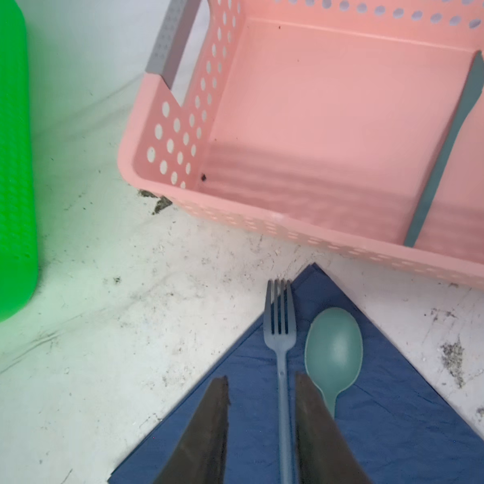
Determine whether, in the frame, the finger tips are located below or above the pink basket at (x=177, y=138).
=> below
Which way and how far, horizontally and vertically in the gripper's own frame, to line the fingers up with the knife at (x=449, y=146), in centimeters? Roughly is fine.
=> 16 cm right, 5 cm up
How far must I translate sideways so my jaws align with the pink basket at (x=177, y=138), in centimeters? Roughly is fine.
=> 5 cm left
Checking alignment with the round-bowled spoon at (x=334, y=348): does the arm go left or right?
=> right
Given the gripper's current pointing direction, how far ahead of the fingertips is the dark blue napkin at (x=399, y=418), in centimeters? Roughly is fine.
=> 5 cm
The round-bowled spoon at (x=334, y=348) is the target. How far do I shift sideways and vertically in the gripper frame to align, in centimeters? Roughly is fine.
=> 6 cm right, 6 cm down
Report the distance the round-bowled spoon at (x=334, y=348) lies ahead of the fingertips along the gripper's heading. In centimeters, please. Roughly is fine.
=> 7 cm
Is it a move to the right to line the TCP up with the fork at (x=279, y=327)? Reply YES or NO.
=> YES
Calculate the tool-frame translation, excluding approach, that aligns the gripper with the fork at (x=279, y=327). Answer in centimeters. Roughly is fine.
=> 2 cm right, 5 cm down
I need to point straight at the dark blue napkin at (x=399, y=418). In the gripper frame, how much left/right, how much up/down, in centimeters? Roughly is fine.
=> 10 cm right, 10 cm down
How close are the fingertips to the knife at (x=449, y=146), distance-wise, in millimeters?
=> 228 mm
